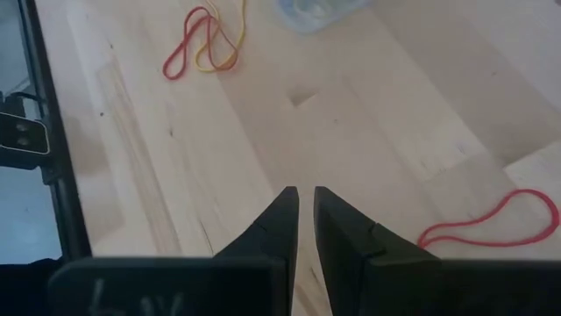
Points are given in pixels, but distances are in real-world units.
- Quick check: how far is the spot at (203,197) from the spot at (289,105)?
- Around 104 mm
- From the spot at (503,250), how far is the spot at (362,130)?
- Around 114 mm
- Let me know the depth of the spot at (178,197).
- Around 247 mm
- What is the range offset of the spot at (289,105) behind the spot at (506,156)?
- Around 55 mm
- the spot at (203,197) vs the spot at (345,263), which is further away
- The spot at (203,197)
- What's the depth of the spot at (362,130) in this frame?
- Around 212 mm
